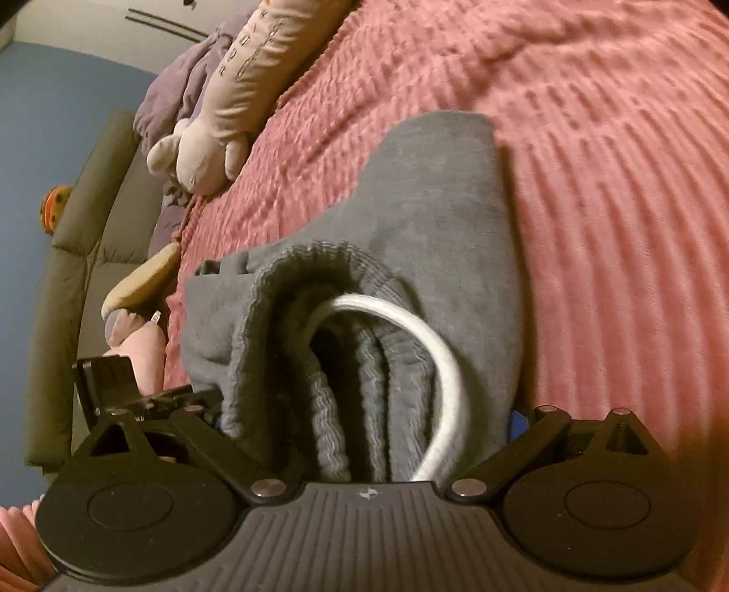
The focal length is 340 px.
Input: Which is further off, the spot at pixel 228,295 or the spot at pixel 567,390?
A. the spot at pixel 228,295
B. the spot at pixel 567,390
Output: A
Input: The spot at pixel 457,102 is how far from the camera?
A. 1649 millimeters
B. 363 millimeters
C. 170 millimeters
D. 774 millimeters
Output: C
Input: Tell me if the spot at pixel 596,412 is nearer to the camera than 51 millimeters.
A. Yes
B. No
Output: B
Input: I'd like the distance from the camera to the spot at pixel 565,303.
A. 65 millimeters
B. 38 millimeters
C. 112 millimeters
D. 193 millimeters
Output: C
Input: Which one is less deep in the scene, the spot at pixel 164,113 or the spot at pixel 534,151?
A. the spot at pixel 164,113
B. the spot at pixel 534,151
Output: B
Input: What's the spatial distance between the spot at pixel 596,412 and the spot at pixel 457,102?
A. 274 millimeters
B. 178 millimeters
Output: B
